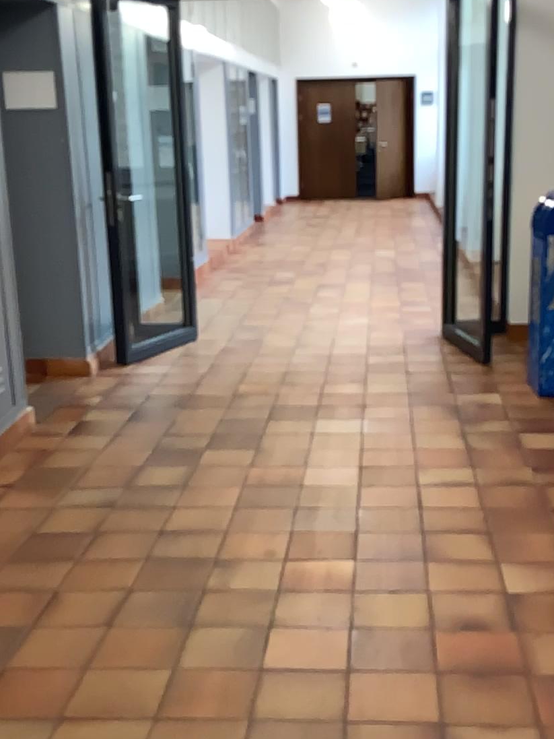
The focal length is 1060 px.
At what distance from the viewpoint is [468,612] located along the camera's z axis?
10.8 feet

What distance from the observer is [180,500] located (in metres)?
4.33

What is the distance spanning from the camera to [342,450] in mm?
4897

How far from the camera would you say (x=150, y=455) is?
16.1 ft

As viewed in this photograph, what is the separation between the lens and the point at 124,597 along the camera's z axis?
348 centimetres

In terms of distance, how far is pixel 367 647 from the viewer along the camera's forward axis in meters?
3.10

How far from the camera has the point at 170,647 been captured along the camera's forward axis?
314cm

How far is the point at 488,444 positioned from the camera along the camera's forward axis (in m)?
4.91
